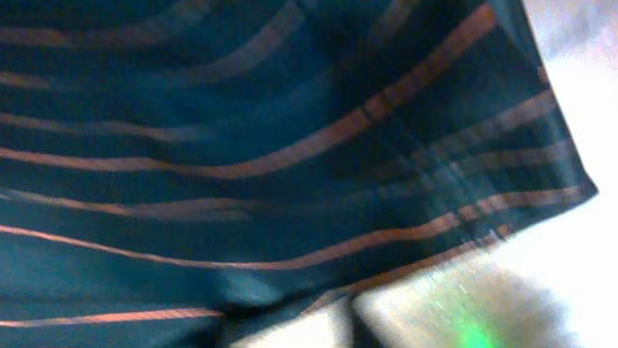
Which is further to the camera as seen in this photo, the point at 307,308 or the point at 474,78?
the point at 307,308

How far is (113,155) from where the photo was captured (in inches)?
3.10

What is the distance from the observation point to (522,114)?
6.8 centimetres

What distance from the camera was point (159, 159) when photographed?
0.080 m

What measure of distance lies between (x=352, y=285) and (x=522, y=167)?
0.143 feet

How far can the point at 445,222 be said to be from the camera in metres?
0.081

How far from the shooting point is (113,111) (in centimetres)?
7.3

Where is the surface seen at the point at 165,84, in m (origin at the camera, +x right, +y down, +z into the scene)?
(-0.026, -0.016, 0.069)

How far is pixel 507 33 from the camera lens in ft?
0.197

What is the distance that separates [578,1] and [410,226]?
0.152ft

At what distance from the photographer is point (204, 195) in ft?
0.274

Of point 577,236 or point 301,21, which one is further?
point 577,236

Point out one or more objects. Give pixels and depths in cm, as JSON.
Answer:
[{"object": "lined fabric", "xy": [207, 130], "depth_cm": 7.5}]

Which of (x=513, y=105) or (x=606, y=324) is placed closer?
(x=513, y=105)

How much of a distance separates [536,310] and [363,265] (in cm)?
4.5

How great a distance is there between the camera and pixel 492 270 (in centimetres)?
8.8

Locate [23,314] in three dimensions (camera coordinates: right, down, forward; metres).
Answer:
(-0.076, 0.038, 0.098)

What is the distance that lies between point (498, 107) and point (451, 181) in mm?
17
